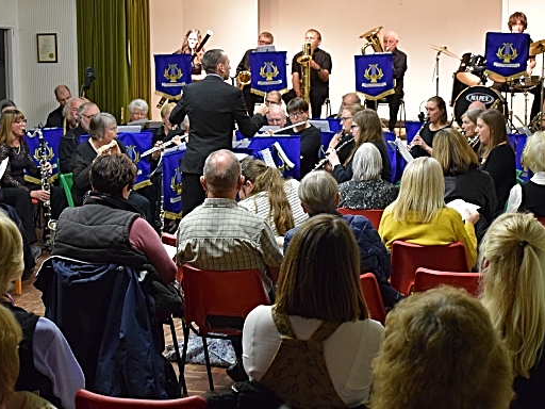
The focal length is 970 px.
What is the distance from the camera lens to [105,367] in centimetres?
382

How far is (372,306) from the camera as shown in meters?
4.04

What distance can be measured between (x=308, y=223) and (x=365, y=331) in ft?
1.11

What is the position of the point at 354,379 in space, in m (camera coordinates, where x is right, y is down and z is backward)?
(0.22, 0.47, -2.63)

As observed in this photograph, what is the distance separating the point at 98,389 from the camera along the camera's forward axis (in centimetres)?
383

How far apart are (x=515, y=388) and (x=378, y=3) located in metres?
13.6

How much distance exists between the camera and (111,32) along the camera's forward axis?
1254 centimetres

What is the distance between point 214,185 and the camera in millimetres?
4489

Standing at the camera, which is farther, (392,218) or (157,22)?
(157,22)

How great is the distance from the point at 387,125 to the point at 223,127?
563 centimetres

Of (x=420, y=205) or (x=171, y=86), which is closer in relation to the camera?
(x=420, y=205)

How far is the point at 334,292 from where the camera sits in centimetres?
264

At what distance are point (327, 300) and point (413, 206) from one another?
2148 mm

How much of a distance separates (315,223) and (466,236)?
223cm

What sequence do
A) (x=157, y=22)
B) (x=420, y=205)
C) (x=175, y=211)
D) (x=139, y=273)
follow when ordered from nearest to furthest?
1. (x=139, y=273)
2. (x=420, y=205)
3. (x=175, y=211)
4. (x=157, y=22)

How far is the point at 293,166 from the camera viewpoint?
790 cm

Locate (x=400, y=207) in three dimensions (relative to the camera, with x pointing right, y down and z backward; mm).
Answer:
(627, 13, -4739)

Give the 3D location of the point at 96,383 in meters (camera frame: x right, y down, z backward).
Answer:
(-0.69, 0.70, -3.85)

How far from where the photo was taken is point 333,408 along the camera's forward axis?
265 centimetres

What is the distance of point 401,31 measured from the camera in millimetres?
15539

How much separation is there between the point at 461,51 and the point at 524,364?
13.2 meters

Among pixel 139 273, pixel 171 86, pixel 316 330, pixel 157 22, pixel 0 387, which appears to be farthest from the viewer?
pixel 157 22
